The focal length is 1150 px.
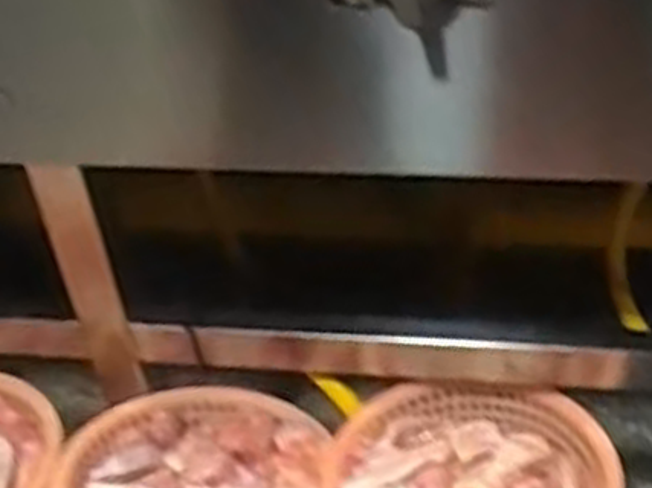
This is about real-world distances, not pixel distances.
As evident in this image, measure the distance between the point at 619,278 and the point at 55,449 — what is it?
1.474 ft

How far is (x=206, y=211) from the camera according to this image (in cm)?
117.7

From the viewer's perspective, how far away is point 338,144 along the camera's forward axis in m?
1.090

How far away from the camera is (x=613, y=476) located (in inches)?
31.89

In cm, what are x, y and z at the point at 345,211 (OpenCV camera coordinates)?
(2.1, -3.4, 118.1)

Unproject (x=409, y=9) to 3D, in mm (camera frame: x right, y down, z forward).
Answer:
(45, -126, 614)

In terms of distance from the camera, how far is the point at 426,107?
1059mm

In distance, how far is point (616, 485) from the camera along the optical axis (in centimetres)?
80.6

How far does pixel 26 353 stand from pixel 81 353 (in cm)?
4.9

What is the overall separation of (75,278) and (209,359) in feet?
0.611

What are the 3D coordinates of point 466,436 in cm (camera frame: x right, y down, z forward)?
(10.3, 14.2, 84.2)

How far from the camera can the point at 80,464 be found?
0.874 metres

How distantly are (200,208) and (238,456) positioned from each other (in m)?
0.367

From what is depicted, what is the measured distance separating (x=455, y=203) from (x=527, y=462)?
398 mm

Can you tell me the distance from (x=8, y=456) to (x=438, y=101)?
1.560 feet

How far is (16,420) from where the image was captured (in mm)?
943

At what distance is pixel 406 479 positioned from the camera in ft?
2.703

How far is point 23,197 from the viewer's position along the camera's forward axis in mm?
1335
